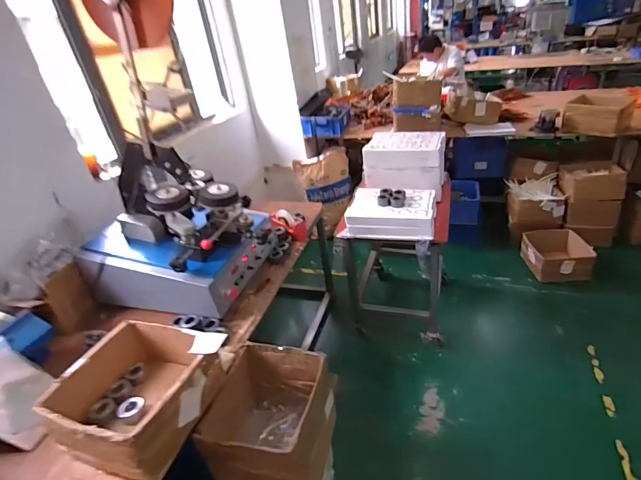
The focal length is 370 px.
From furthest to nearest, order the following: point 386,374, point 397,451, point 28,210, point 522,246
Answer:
point 522,246, point 386,374, point 397,451, point 28,210

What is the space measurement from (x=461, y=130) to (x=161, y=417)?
232.7cm

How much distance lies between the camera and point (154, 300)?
154.2cm

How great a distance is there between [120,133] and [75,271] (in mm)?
781

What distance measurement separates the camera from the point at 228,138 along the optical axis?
2.65 meters

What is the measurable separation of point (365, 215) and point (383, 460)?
107.5cm

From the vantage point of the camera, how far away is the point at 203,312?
1.51 meters

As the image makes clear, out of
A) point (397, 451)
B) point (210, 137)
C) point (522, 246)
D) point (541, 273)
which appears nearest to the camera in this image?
point (397, 451)

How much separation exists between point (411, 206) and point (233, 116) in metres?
1.62

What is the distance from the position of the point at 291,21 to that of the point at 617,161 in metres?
2.30

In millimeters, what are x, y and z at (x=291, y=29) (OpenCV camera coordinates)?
(-188, -1413, 2395)

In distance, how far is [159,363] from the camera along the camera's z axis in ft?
3.99

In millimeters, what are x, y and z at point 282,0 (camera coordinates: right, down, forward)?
(-232, -1521, 2258)

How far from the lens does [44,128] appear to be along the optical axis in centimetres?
147.9

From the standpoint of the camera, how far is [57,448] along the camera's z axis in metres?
1.07

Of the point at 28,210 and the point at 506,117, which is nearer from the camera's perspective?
the point at 28,210

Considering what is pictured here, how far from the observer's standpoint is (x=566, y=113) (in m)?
2.22

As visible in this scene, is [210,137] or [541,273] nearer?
[541,273]

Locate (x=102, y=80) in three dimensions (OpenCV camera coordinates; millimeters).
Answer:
(-1002, -748, 1751)

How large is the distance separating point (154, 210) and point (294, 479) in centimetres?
96.4

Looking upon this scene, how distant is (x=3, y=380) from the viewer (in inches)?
44.05

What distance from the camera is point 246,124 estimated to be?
2703mm

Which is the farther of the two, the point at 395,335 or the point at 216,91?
the point at 216,91
